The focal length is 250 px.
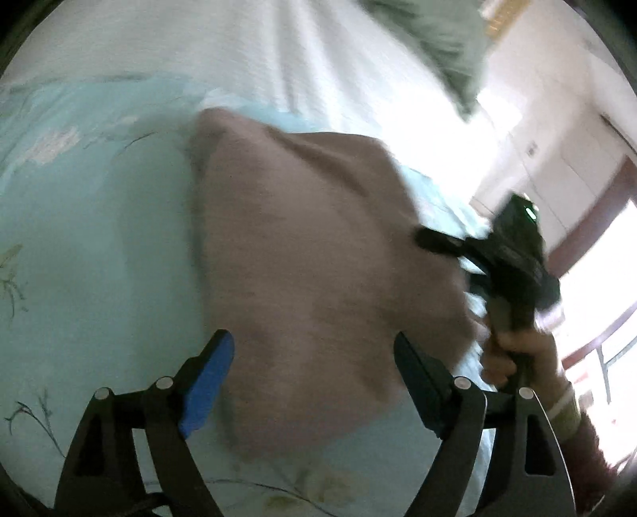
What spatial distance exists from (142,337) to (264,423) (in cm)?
8.9

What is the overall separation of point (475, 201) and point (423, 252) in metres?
1.356

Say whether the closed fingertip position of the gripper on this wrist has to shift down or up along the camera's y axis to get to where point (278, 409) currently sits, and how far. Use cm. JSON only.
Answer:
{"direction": "down", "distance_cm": 5.1}

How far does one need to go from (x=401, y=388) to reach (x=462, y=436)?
145mm

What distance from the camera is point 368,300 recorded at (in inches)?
7.78

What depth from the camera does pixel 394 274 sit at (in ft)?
0.702

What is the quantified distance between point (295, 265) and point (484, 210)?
62.60 inches

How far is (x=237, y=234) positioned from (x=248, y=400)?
11.4 cm

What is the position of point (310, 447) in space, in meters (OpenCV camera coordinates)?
(-0.002, 0.115, 0.128)

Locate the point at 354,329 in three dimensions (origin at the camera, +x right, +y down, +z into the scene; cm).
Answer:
(3.2, 4.7, 18.3)

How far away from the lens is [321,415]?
0.464 ft

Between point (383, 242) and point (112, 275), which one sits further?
point (383, 242)

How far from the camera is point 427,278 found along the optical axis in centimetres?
20.9

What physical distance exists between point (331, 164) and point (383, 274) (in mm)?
130

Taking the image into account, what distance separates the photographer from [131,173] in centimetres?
16.0

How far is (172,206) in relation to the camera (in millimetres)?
173

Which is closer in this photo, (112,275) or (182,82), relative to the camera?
(112,275)

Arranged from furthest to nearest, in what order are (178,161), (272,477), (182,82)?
(182,82), (178,161), (272,477)

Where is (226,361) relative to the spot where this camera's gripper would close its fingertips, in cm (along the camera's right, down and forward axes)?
(-3.7, 0.5, -3.6)

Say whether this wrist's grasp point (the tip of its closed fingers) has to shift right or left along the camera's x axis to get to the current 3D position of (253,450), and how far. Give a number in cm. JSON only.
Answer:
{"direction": "left", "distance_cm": 3.5}

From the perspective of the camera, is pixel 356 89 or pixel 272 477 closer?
pixel 272 477

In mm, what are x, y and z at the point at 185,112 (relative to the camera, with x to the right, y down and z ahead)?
(-150, -183, 218)

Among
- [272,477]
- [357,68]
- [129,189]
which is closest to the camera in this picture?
[272,477]

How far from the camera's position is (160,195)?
170 millimetres

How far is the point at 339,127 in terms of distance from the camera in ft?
1.282

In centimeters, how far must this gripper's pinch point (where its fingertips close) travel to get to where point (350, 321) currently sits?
6.2

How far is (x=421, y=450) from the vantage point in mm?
145
